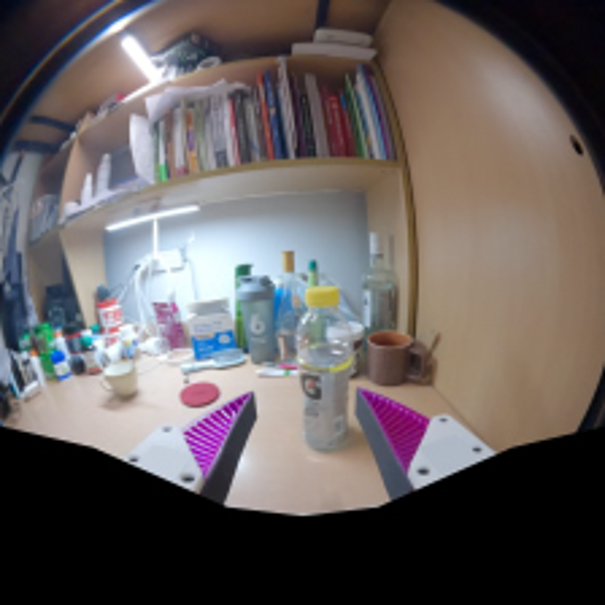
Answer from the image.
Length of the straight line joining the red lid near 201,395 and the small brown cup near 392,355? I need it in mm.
410
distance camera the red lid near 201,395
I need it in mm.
443
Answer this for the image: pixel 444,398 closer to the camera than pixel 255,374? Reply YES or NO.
YES
